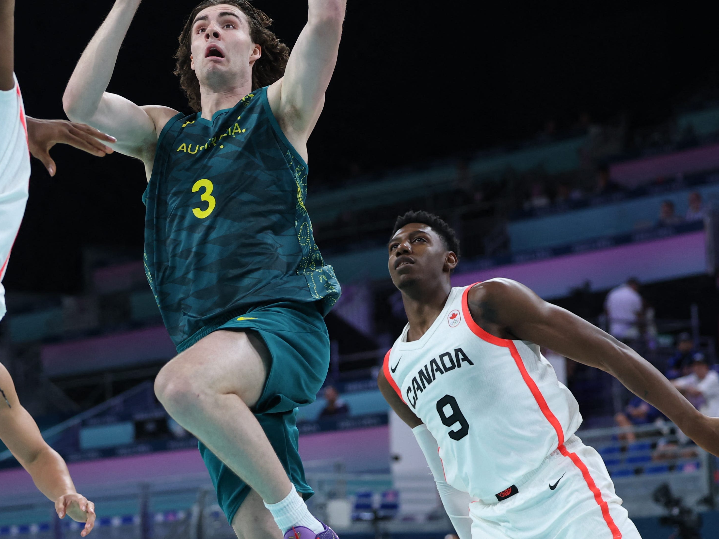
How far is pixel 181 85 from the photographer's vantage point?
5.99 metres

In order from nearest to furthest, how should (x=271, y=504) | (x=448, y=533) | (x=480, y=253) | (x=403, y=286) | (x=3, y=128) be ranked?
(x=3, y=128), (x=271, y=504), (x=403, y=286), (x=448, y=533), (x=480, y=253)

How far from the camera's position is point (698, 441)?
4.96 metres

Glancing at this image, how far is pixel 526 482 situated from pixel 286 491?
4.56ft

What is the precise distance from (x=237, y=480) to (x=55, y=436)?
21.0 m

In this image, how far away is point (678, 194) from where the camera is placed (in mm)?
23744

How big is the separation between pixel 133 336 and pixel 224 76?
23.0 meters

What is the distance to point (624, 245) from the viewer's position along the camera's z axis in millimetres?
23061

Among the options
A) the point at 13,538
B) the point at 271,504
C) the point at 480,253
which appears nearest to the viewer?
the point at 271,504

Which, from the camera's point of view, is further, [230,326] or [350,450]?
[350,450]

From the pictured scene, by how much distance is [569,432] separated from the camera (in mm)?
6002

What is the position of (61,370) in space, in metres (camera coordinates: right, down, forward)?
(-5.90, 2.00, 29.28)

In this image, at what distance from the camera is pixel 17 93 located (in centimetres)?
389

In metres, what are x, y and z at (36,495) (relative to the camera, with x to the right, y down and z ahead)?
(-4.82, 3.38, 22.17)

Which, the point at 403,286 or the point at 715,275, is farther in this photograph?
the point at 715,275

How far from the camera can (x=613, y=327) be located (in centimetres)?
2041

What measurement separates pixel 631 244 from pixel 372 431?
507 cm

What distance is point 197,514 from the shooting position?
1882 centimetres

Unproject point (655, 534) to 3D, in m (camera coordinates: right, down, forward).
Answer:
(3.05, 2.74, 15.74)

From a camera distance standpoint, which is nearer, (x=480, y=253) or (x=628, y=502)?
(x=628, y=502)

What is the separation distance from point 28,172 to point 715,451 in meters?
2.39

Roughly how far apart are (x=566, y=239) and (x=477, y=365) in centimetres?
1933

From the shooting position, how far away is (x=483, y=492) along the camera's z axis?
5972 millimetres
